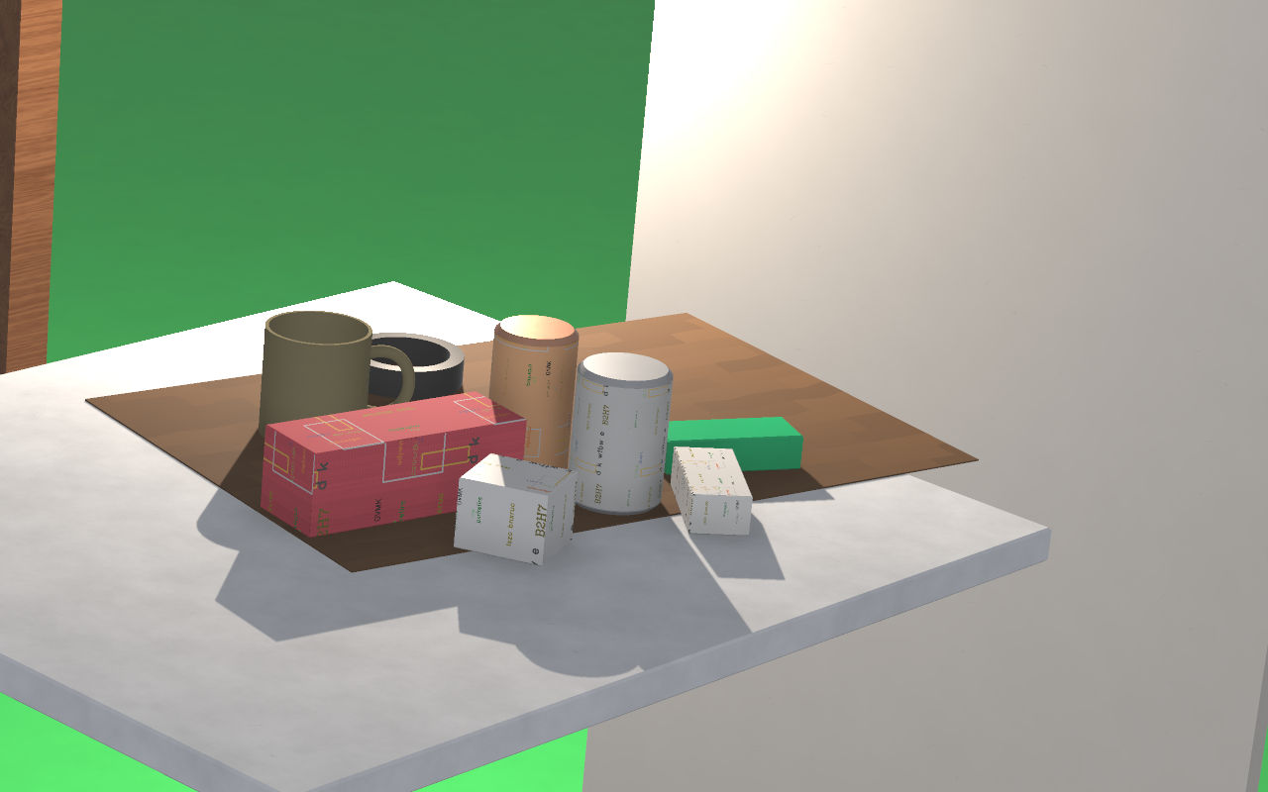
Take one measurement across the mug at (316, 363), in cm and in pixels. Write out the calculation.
Actual size: about 10.4 cm
Endpoints: (262, 377), (390, 346)
Size in pixels = sqrt((390 - 262)^2 + (377 - 346)^2) = 132 px
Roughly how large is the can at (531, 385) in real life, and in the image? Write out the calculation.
Actual size: about 11.3 cm
Endpoints: (525, 460), (538, 316)
Size in pixels = sqrt((538 - 525)^2 + (460 - 316)^2) = 145 px
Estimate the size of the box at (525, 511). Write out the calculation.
Actual size: about 9.2 cm
Endpoints: (458, 497), (573, 521)
Size in pixels = sqrt((573 - 458)^2 + (521 - 497)^2) = 117 px
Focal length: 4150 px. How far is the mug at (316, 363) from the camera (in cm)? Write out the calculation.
Distance = focal length * actual size / size in pixels = 4150 * 10.4 / 132 = 327.0 cm
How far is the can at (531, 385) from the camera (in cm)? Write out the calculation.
Distance = focal length * actual size / size in pixels = 4150 * 11.3 / 145 = 323.4 cm
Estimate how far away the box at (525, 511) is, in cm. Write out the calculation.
Distance = focal length * actual size / size in pixels = 4150 * 9.2 / 117 = 326.3 cm
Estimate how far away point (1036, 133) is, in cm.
361.6
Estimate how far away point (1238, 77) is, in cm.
346.4
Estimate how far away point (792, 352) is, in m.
3.85
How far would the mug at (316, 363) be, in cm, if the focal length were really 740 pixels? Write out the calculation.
Distance = focal length * actual size / size in pixels = 740 * 10.4 / 132 = 58.3 cm
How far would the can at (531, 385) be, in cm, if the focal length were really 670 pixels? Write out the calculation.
Distance = focal length * actual size / size in pixels = 670 * 11.3 / 145 = 52.2 cm
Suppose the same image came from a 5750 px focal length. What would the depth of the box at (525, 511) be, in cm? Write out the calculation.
Distance = focal length * actual size / size in pixels = 5750 * 9.2 / 117 = 452.1 cm
